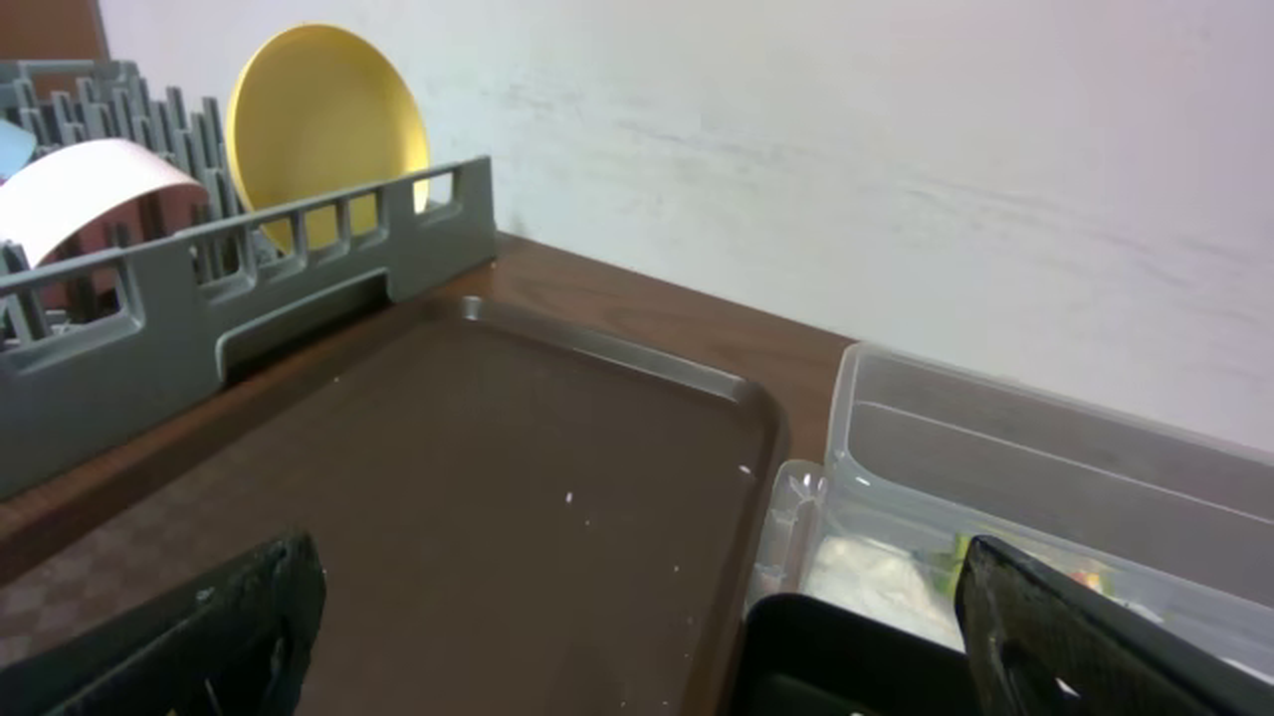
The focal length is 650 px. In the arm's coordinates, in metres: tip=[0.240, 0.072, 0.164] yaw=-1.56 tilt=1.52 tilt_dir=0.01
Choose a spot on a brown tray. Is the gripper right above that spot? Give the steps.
Brown tray: at (520, 470)
Where the gripper would land: below the image
Offset right in the image ~ -0.048 m
Offset up in the image ~ 0.234 m
Image right, in the arm's axes = (cos(yaw), sin(yaw)) = (cos(-1.56), sin(-1.56)) = (0.011, -1.000)
Image up, in the arm's axes = (-sin(yaw), cos(yaw)) = (1.000, 0.011)
Move = offset right * image right + offset up * image up = -0.048 * (0.011, -1.000) + 0.234 * (1.000, 0.011) = (0.233, 0.051) m
Target = tip + move = (0.240, 0.072) + (0.233, 0.051) = (0.473, 0.123) m
Length of the move = sqrt(0.233**2 + 0.051**2) = 0.239 m
Lined up (within 0.02 m)? 0.239 >= 0.02, so no
